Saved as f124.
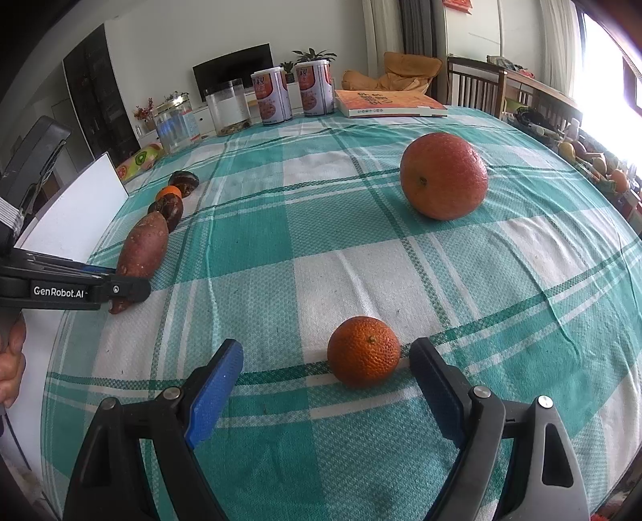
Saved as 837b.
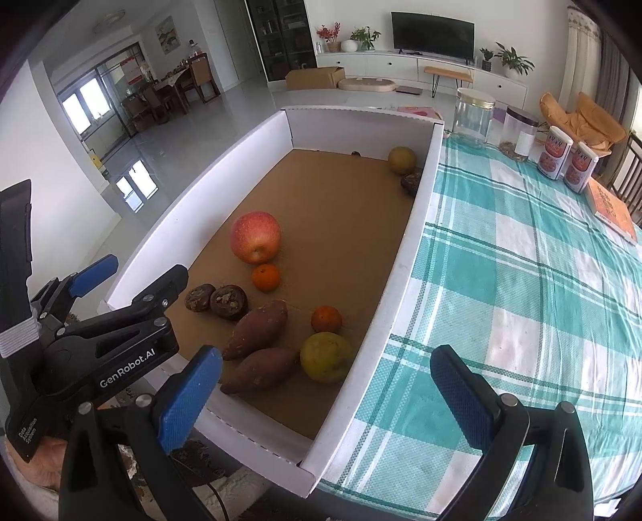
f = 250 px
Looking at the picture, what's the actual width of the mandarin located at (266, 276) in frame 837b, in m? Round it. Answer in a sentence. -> Width-wise, the mandarin located at (266, 276) in frame 837b comes in at 0.04 m.
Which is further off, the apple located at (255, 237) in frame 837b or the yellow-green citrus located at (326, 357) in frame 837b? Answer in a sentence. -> Of the pair the apple located at (255, 237) in frame 837b and the yellow-green citrus located at (326, 357) in frame 837b, the one farther out is the apple.
